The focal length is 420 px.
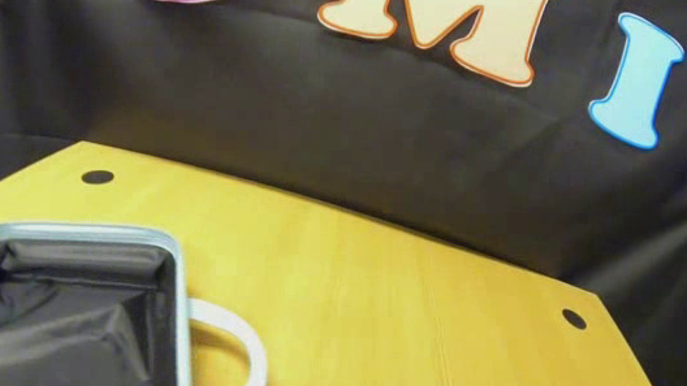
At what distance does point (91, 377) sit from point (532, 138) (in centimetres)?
68.0

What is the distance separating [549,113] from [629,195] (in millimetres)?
238

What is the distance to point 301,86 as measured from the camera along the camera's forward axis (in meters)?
0.624

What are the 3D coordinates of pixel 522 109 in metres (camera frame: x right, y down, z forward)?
(0.275, -0.162, 0.609)

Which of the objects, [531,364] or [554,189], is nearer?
[531,364]

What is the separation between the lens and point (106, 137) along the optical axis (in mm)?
686

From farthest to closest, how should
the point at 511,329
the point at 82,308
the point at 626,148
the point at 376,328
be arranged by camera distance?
the point at 626,148 → the point at 511,329 → the point at 376,328 → the point at 82,308

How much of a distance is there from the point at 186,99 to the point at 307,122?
0.676ft

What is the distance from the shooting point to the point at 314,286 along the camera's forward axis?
1.594 ft

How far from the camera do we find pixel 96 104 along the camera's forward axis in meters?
0.657

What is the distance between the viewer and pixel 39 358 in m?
0.252

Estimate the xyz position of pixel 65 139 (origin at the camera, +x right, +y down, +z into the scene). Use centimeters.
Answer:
(-53.6, -15.6, 69.1)

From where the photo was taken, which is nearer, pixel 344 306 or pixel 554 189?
pixel 344 306

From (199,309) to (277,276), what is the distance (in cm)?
16.8

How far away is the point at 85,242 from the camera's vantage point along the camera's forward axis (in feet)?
1.136

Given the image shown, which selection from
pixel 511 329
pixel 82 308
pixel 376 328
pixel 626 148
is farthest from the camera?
pixel 626 148

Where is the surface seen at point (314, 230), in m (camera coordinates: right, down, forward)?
(-0.044, 0.063, 0.618)

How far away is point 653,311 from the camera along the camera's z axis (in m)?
0.710

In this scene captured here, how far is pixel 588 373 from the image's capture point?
1.554 ft

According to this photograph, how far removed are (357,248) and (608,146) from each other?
1.561 feet

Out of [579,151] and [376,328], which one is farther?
[579,151]

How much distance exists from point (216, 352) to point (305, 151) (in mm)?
413

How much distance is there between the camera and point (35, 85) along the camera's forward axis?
633mm
